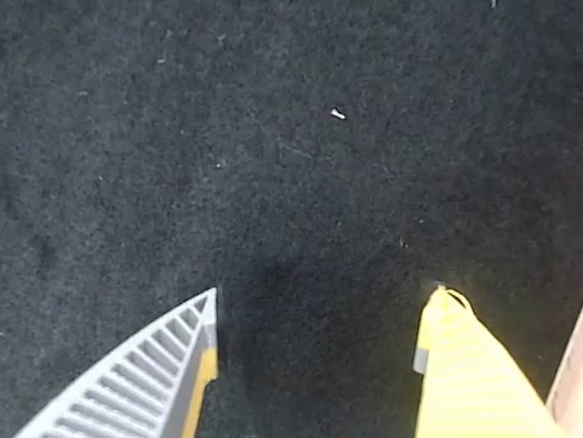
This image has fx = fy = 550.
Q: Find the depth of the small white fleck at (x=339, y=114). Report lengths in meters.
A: about 0.136 meters
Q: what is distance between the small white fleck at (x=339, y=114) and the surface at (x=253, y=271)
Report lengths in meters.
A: about 0.044 meters
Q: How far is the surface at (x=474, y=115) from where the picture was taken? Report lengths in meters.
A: about 0.139 meters
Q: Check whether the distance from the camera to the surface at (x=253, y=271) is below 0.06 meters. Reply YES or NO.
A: NO
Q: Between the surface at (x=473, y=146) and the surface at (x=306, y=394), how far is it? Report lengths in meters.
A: about 0.074 meters
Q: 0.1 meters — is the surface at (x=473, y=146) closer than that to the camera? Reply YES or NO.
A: NO
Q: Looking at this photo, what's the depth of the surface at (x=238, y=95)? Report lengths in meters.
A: about 0.134 meters
